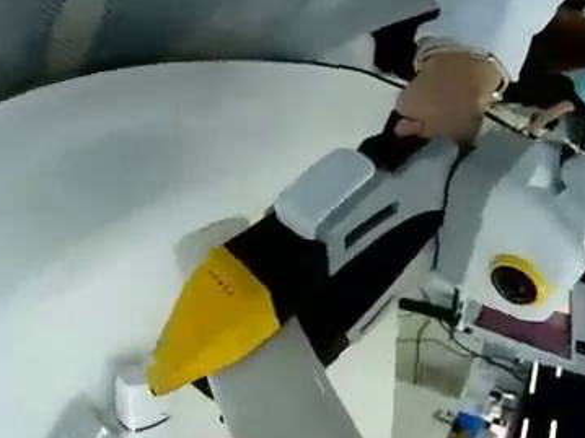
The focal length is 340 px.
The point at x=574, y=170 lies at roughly 10 cm from the camera.
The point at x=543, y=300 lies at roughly 11 cm from the camera.
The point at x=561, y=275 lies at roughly 10 cm from the camera.
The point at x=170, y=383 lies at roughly 9 cm from the camera.
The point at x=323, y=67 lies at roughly 35 cm from the camera.
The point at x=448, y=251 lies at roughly 14 cm from the camera.
